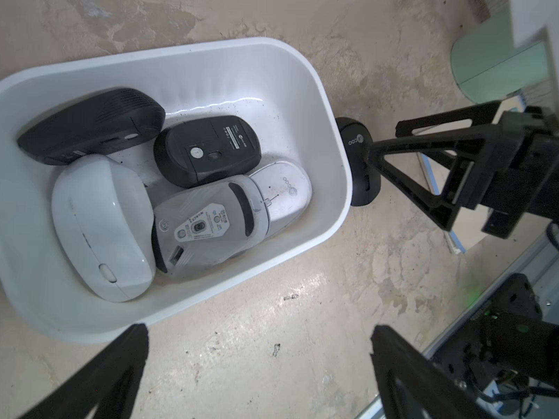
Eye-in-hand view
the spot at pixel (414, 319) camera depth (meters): 0.307
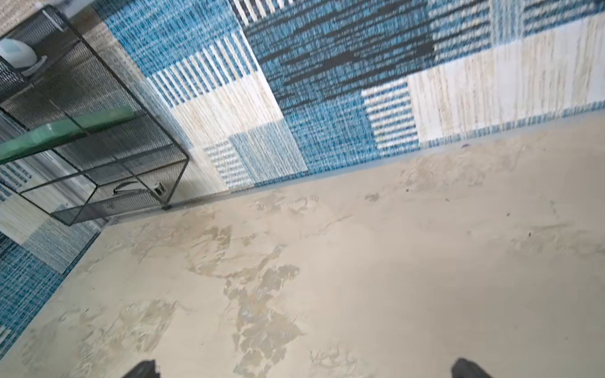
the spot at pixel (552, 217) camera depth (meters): 0.327
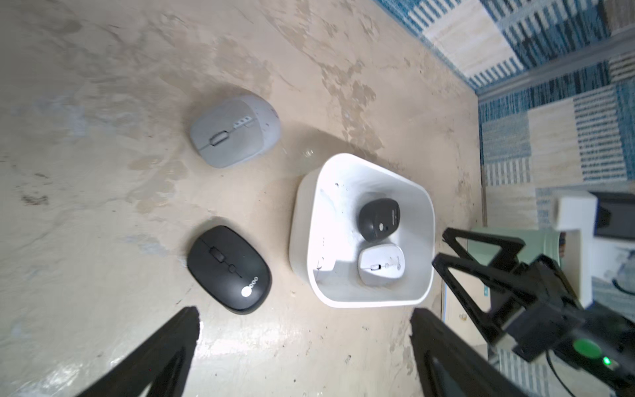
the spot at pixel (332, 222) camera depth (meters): 0.323
